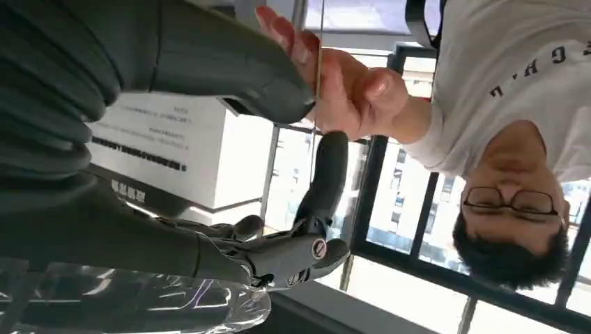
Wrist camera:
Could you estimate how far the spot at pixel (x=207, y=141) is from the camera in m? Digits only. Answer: 3.2
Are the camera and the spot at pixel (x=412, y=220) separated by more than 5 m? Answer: No.
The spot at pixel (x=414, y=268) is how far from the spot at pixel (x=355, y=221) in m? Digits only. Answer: 0.8
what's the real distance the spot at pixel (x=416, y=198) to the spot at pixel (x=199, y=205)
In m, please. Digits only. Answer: 2.4
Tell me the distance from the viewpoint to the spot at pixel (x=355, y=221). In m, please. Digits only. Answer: 3.6
